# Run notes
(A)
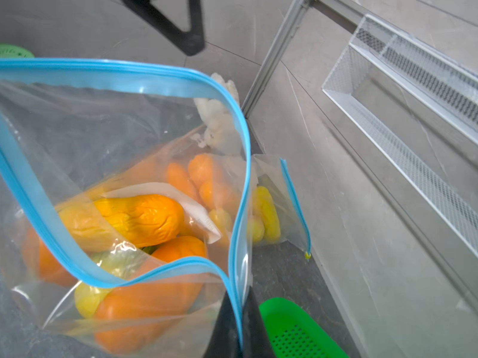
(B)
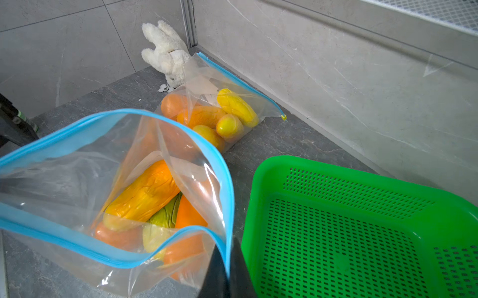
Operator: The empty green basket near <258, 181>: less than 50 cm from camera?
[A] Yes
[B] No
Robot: A
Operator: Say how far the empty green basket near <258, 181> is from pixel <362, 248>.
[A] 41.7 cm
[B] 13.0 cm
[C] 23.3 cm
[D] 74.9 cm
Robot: C
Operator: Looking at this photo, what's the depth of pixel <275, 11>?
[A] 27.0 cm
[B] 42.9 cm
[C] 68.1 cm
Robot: B
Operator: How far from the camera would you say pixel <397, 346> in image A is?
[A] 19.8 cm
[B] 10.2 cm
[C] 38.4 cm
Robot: C
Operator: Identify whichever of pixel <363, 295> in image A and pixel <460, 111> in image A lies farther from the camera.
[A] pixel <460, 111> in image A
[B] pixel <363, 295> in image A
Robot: B
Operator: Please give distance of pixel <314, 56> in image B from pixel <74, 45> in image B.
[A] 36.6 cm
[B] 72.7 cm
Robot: B
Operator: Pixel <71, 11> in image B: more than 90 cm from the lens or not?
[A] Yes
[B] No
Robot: B
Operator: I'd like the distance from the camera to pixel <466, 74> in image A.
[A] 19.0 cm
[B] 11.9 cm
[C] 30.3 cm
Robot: C
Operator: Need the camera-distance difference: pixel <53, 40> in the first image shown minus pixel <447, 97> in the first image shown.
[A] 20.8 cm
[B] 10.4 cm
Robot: A
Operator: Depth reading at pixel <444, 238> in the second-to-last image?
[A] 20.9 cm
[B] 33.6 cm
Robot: B
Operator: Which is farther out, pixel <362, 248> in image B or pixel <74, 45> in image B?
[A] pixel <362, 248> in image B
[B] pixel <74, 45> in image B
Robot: B
